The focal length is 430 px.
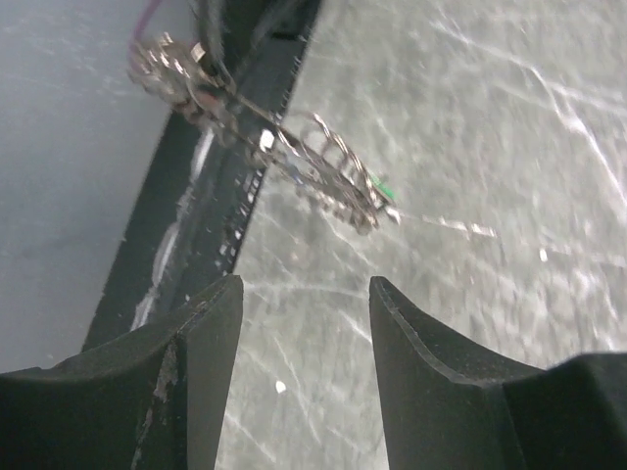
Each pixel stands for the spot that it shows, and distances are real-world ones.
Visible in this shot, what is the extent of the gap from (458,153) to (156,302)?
1.013 ft

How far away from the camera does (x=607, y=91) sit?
0.367 m

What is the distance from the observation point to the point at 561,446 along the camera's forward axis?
0.121 feet

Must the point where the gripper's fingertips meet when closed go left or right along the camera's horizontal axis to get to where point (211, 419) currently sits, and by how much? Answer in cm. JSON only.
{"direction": "left", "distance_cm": 2.3}

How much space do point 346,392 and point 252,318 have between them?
0.103 meters

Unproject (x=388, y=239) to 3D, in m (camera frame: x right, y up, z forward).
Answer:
(0.066, -0.004, 0.373)

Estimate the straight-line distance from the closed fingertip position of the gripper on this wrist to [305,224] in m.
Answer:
0.243

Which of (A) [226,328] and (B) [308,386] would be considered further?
(B) [308,386]

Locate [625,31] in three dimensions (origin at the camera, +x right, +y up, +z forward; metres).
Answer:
(0.283, 0.185, 0.377)

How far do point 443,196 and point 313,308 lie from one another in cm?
15.1

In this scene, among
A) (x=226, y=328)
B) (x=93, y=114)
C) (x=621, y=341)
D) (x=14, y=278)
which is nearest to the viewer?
(x=226, y=328)

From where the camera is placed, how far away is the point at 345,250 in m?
0.378

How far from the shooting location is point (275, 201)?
15.82 inches

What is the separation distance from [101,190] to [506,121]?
1.313 ft

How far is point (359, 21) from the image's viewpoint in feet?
1.418

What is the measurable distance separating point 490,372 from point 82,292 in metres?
0.429

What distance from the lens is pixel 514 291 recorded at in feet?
1.128

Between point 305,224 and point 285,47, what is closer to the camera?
point 305,224

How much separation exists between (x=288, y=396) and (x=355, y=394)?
5.6 cm

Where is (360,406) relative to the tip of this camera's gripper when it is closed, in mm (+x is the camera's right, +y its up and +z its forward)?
(42, -122, 196)

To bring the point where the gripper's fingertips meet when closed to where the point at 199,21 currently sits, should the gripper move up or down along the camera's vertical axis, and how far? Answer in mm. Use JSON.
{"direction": "up", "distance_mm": 89}

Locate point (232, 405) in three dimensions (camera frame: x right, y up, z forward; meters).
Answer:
(-0.069, -0.146, 0.364)

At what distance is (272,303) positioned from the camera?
37.9 cm

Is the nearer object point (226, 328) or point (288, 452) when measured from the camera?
point (226, 328)

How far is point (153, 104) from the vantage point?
450 mm

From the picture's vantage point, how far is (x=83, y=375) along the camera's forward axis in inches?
2.43

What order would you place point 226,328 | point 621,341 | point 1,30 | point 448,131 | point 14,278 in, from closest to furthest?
point 226,328, point 621,341, point 448,131, point 14,278, point 1,30
